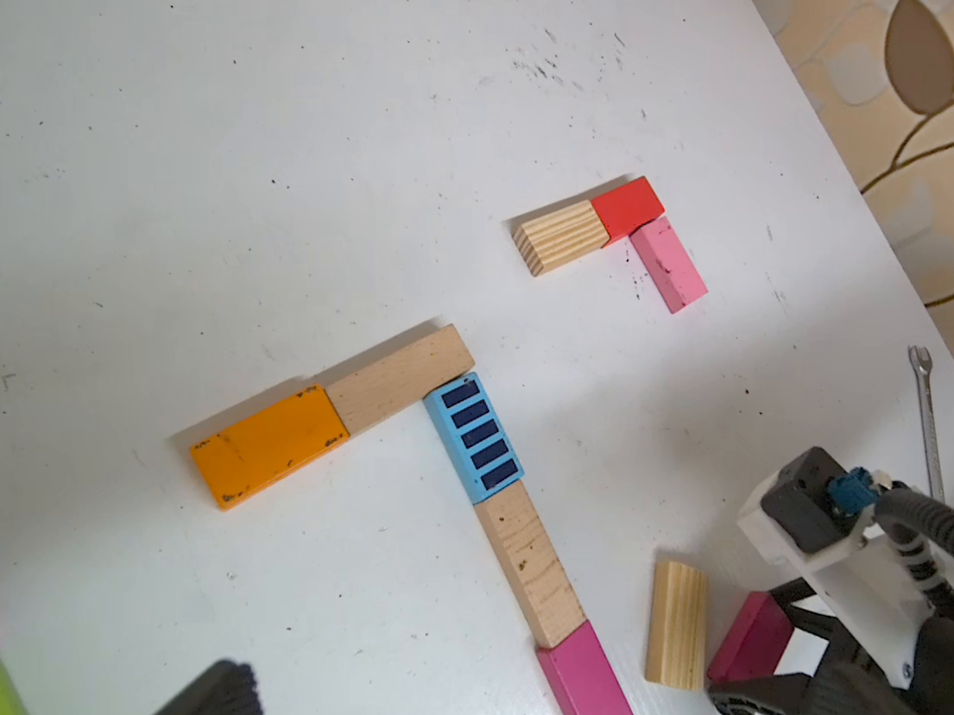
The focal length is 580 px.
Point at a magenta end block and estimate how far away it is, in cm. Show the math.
Location: (587, 697)
Edge pixels: (563, 714), (620, 687)
Size in the image = √((620 − 563)² + (714 − 687)²) = 63 px
Actual size ≈ 3.0 cm
Distance from the camera = focal length × actual size / size in the image = 580 × 3.0 / 63 = 27.6 cm
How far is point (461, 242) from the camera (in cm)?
34.1
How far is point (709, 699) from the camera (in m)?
0.324
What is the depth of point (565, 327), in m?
0.358
